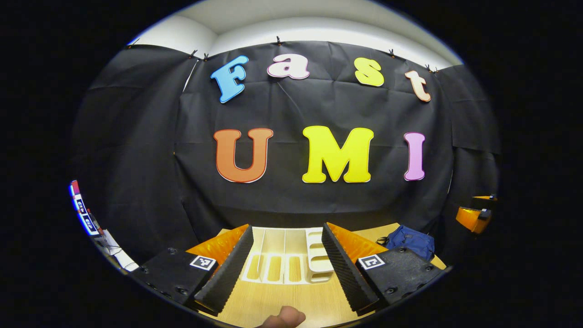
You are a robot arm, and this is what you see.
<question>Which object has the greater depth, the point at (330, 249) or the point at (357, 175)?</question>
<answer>the point at (357, 175)</answer>
